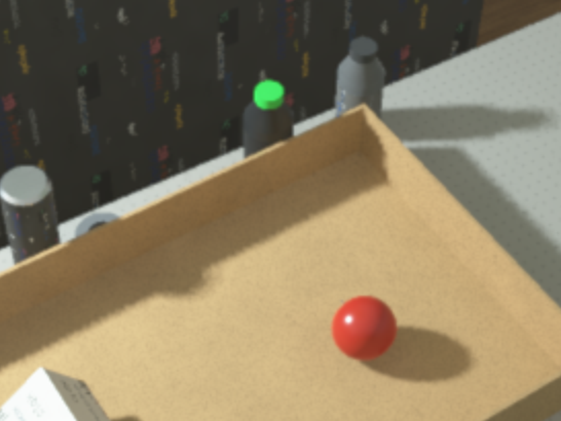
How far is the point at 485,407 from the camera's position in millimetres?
1408

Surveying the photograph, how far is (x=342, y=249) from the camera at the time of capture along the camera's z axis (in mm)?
1537

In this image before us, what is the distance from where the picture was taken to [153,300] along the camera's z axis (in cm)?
148.8

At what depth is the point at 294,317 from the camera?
4.846 ft

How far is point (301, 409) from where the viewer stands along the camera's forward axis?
1404mm

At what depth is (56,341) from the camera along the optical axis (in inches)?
57.19

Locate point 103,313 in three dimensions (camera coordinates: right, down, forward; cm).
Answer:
(-18.6, 10.8, 147.7)

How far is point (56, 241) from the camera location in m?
1.477

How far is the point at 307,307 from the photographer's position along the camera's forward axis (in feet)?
4.876
